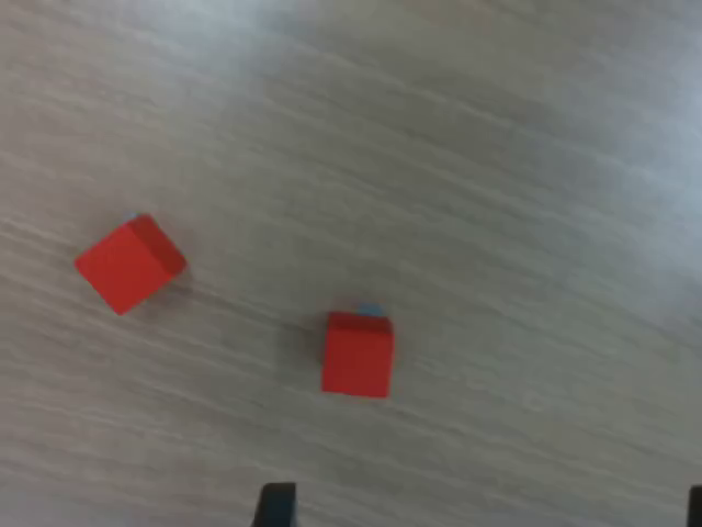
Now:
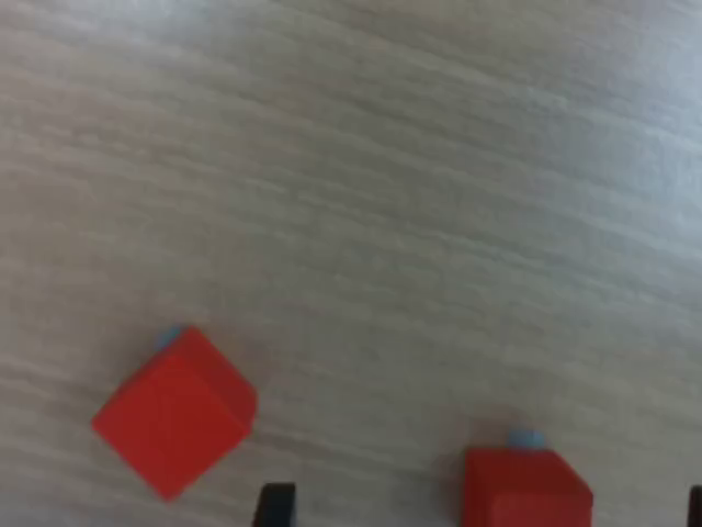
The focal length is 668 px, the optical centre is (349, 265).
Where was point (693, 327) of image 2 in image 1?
[491, 243]
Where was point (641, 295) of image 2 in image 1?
[455, 218]
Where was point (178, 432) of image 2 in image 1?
[128, 273]
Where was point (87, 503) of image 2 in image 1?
[73, 325]
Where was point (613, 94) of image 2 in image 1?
[441, 76]
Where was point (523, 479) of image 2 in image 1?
[354, 327]
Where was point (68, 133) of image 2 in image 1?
[70, 77]
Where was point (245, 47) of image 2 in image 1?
[189, 27]
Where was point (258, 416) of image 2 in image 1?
[189, 278]
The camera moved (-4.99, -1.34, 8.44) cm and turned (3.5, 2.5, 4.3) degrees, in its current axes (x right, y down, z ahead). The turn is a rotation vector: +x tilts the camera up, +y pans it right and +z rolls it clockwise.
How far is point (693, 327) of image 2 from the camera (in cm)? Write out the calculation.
In image 1: (491, 243)
Lens distortion: small
With the camera's turn undone = (491, 243) rotated by (-3.5, -2.5, -4.3) degrees = (460, 274)
Shift in x = 460 - 693 = -233 px
Pixels from centre = 460 - 349 = 111 px
Depth = (focal length * move right - pixels from centre * move ahead) / shift = (668 * (-4.99) - 111 * 8.44) / (-233) = (-3333.32 - 936.84) / (-233) = -4270.16 / (-233) = 18.3 cm
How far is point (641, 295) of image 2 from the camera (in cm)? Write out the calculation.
In image 1: (455, 218)
Lens distortion: small
With the camera's turn undone = (455, 218) rotated by (-3.5, -2.5, -4.3) degrees = (423, 252)
Shift in x = 423 - 641 = -218 px
Pixels from centre = 423 - 349 = 74 px
Depth = (focal length * move right - pixels from centre * move ahead) / shift = (668 * (-4.99) - 74 * 8.44) / (-218) = (-3333.32 - 624.56) / (-218) = -3957.88 / (-218) = 18.2 cm
